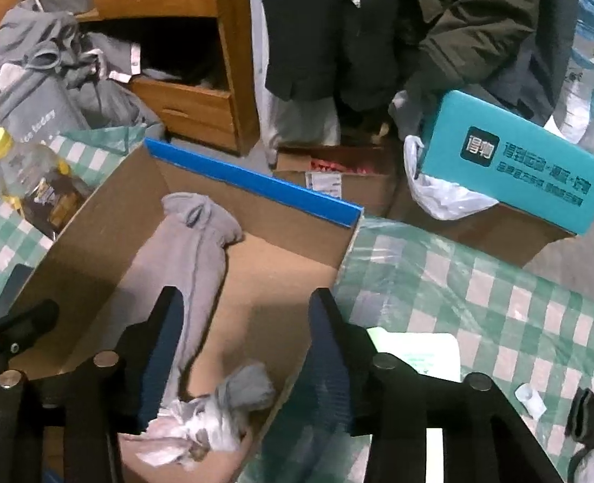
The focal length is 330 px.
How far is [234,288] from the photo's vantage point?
33.7cm

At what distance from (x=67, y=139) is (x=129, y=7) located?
398 millimetres

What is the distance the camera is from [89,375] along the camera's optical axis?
0.066 meters

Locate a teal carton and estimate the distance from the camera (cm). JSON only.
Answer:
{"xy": [514, 161], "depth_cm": 41.0}

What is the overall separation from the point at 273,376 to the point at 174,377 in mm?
90

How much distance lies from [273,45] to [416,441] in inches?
21.80

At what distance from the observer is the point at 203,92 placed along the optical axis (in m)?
0.747

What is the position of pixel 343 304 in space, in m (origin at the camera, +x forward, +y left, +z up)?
(0.327, -0.046, -0.062)

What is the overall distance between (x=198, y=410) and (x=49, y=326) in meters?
0.149

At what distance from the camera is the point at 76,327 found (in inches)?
11.40

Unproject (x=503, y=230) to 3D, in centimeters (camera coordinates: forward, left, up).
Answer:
(51.9, -37.5, 1.2)

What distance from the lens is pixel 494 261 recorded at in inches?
13.30

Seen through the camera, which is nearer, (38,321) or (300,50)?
(38,321)

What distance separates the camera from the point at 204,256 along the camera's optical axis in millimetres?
310

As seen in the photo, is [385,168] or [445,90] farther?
[385,168]

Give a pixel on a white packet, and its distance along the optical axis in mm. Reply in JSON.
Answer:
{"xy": [422, 351], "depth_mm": 301}

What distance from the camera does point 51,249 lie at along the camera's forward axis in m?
0.234

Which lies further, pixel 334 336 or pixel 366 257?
pixel 366 257

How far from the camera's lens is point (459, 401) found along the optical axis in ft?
0.237
